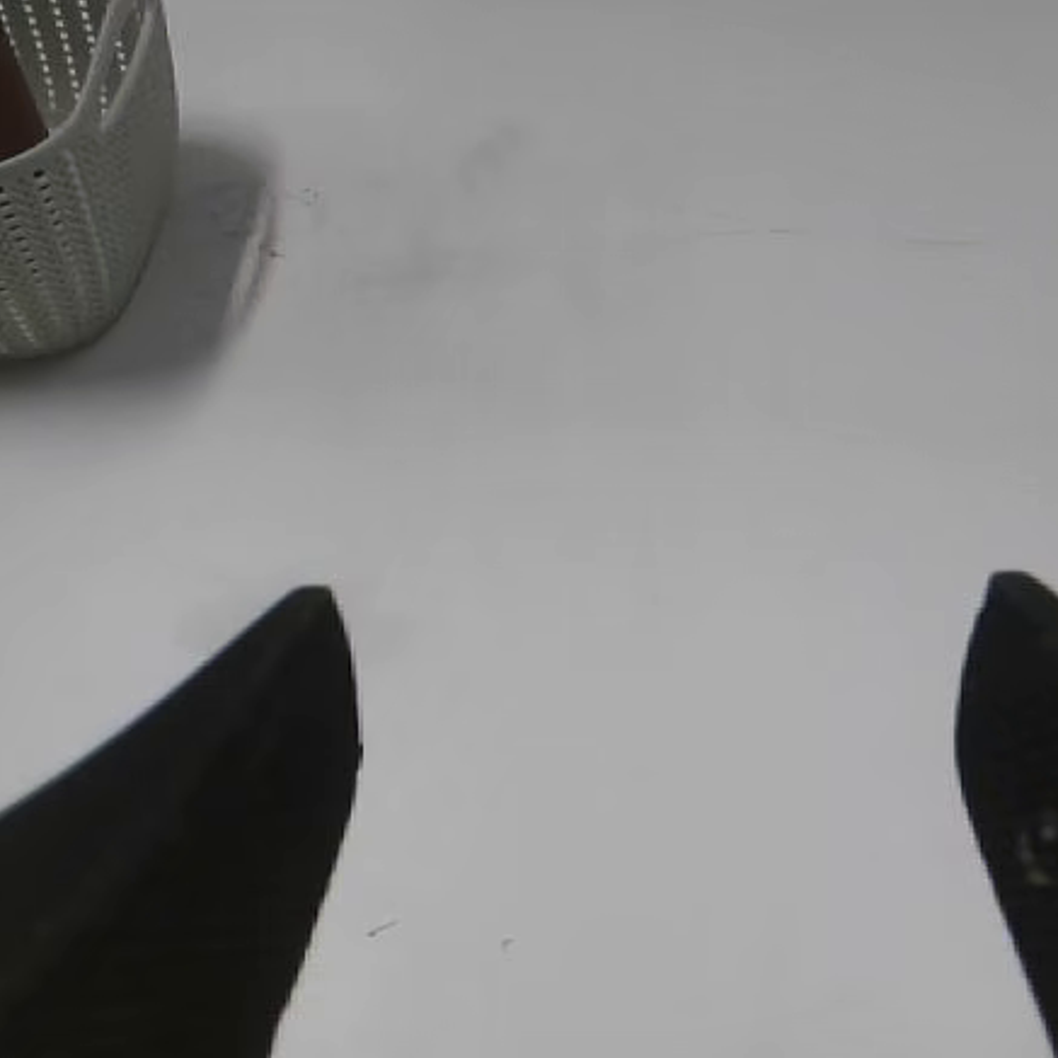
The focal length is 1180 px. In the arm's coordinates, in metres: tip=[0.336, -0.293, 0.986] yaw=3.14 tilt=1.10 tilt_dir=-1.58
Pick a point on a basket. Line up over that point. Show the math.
Basket: pixel (32, 187)
Where the gripper would land: below the picture
Gap right in the picture: about -0.171 m
Gap up in the picture: about 0.211 m
Picture right, in the arm's axes = (cos(yaw), sin(yaw)) = (cos(3.14), sin(3.14)) = (-1.000, 0.002)
Picture up, in the arm's axes = (-sin(yaw), cos(yaw)) = (-0.002, -1.000)
Move = gap right * picture right + gap up * picture up = -0.171 * (-1.000, 0.002) + 0.211 * (-0.002, -1.000) = (0.171, -0.211) m
Target = tip + move = (0.336, -0.293) + (0.171, -0.211) = (0.507, -0.504) m
Distance to move = sqrt(0.171^2 + (-0.211)^2) = 0.272 m
Lined up before the move (within 0.02 m)? 0.272 >= 0.02, so no
